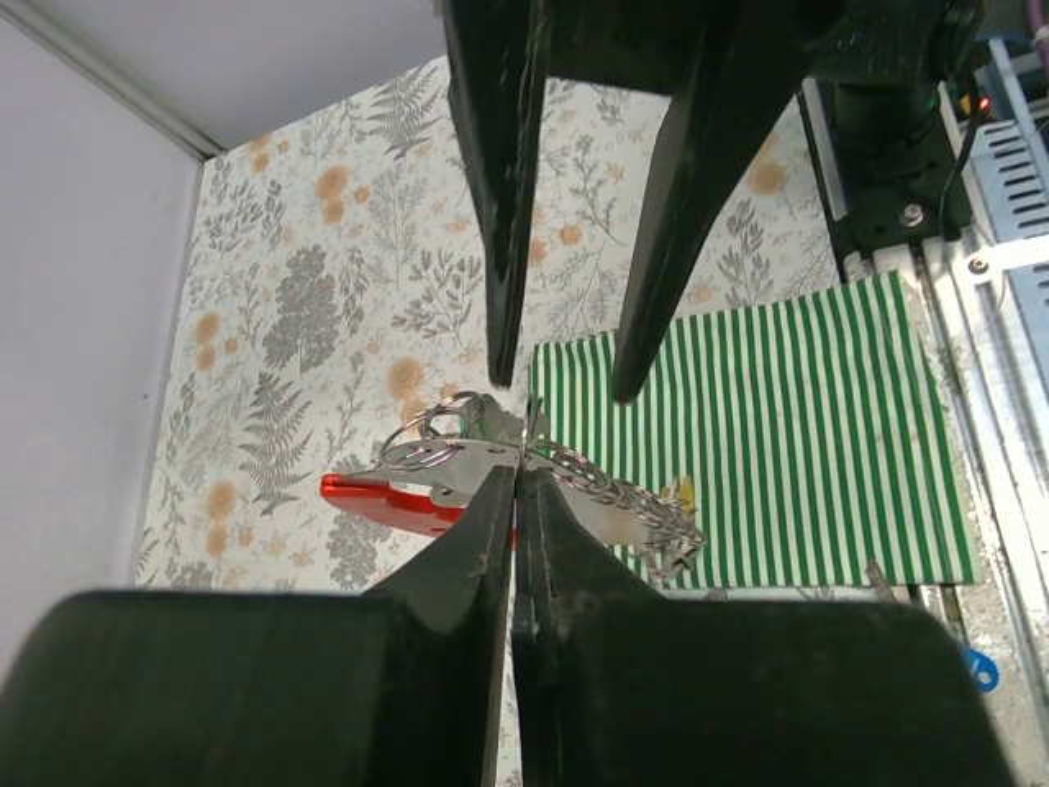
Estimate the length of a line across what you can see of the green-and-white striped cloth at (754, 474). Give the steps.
Physical span ≈ 18.9 cm
Edges: (721, 312), (777, 585)
Span in pixels = √((777 − 721)² + (585 − 312)²) = 279 px
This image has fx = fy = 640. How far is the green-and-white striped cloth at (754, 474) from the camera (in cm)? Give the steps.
Depth = focal length × physical span / span in pixels = 640 × 18.9 / 279 = 43.4 cm
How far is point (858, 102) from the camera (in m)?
0.419
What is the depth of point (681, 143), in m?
0.112
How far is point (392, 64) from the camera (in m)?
0.763
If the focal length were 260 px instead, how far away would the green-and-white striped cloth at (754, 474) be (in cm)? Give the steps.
Depth = focal length × physical span / span in pixels = 260 × 18.9 / 279 = 17.6 cm
